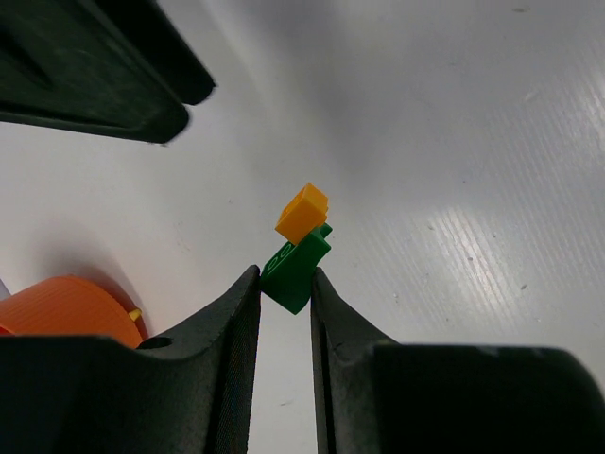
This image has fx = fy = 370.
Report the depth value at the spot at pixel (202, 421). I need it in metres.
about 0.066m

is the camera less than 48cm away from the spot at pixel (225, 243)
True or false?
true

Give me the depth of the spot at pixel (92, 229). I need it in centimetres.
about 35.9cm

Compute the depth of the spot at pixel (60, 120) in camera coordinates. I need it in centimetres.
about 10.1cm

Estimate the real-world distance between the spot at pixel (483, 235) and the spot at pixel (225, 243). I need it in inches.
about 7.4in

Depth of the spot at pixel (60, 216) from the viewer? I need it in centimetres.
about 37.3cm

